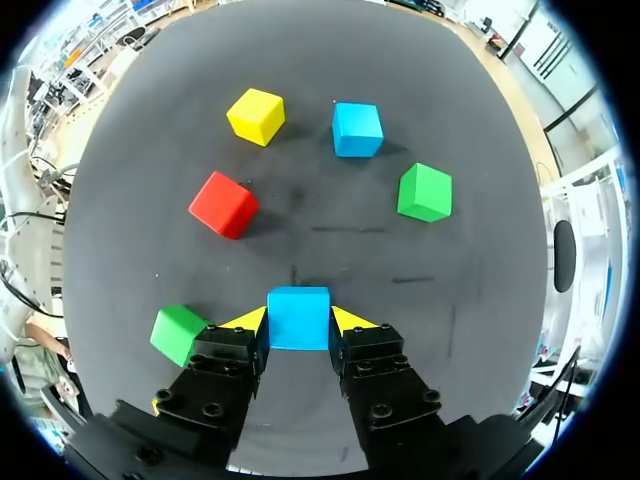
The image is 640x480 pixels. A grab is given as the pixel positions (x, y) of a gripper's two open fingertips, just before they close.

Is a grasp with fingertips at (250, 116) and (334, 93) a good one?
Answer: No

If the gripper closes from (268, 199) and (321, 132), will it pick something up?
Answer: No

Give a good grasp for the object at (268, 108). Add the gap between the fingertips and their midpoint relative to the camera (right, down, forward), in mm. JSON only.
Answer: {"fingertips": [[233, 157], [289, 98]], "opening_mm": 72, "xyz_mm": [-34, -86, 148]}

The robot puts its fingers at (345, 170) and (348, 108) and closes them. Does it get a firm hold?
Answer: Yes

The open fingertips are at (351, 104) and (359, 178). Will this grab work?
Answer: Yes

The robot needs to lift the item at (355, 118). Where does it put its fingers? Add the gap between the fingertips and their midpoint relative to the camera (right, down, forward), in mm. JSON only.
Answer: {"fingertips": [[318, 135], [384, 139]], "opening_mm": 52, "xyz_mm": [35, -74, 147]}

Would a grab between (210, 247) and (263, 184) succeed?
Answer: Yes

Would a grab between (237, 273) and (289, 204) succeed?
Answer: No

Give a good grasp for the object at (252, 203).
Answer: [[206, 255], [267, 176]]

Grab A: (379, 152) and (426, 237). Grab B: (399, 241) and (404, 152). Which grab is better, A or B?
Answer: B

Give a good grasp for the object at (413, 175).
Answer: [[382, 160], [451, 236]]

